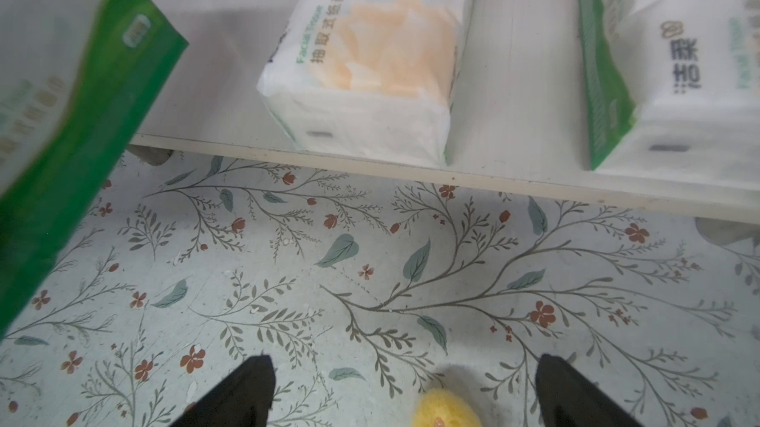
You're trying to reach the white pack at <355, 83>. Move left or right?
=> I'm going with left.
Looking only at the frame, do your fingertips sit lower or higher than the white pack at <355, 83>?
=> The fingertips are lower in the frame.
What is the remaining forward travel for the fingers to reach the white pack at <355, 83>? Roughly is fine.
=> Roughly 65 millimetres ahead of the tips.
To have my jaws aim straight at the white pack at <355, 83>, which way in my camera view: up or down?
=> It has to go up to point at the white pack at <355, 83>.
